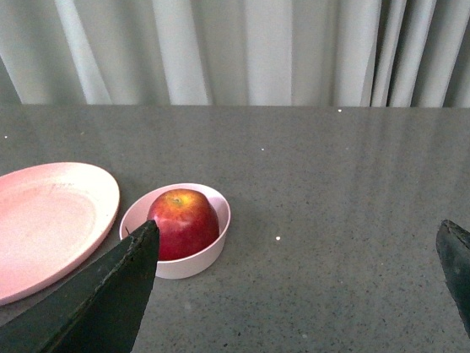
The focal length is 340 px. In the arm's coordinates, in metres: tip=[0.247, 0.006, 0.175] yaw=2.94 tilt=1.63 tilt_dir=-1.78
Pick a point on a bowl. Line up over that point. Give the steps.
Bowl: pixel (184, 268)
Where the gripper would land: below the picture
Gap right in the picture ≈ -0.102 m
Gap up in the picture ≈ 0.176 m
Picture right, in the arm's axes = (cos(yaw), sin(yaw)) = (cos(2.94), sin(2.94)) = (-0.980, 0.200)
Picture up, in the arm's axes = (-sin(yaw), cos(yaw)) = (-0.200, -0.980)
Move = gap right × picture right + gap up × picture up = -0.102 × (-0.980, 0.200) + 0.176 × (-0.200, -0.980) = (0.065, -0.193) m
Target = tip + move = (0.247, 0.006) + (0.065, -0.193) = (0.312, -0.187) m
Length of the move = √(0.065² + (-0.193)²) = 0.204 m
Lined up already (within 0.02 m)? 0.204 ≥ 0.02, so no
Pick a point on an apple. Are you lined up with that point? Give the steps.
Apple: pixel (182, 213)
Where the gripper would land: below the picture
Gap right in the picture ≈ -0.102 m
Gap up in the picture ≈ 0.200 m
Picture right, in the arm's axes = (cos(yaw), sin(yaw)) = (cos(2.94), sin(2.94)) = (-0.980, 0.200)
Picture up, in the arm's axes = (-sin(yaw), cos(yaw)) = (-0.200, -0.980)
Move = gap right × picture right + gap up × picture up = -0.102 × (-0.980, 0.200) + 0.200 × (-0.200, -0.980) = (0.060, -0.216) m
Target = tip + move = (0.247, 0.006) + (0.060, -0.216) = (0.307, -0.210) m
Length of the move = √(0.060² + (-0.216)²) = 0.224 m
Lined up (within 0.02 m)? 0.224 ≥ 0.02, so no
